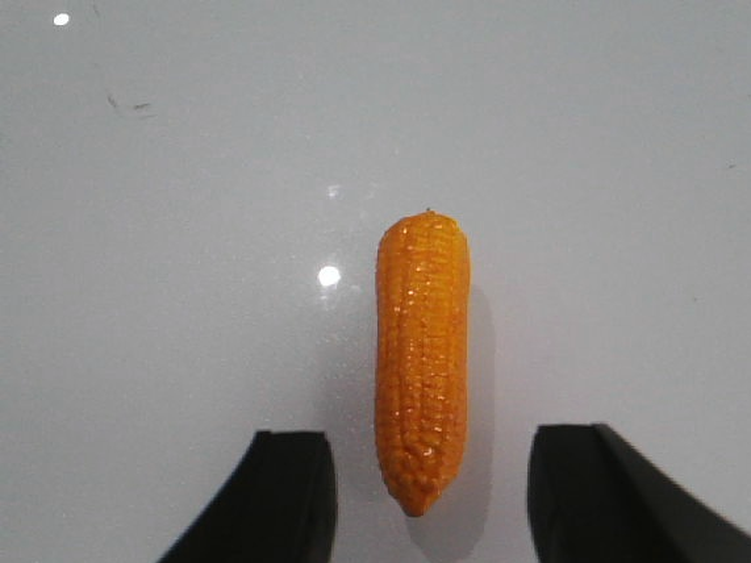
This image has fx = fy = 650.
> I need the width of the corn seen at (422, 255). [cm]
3.8 centimeters.
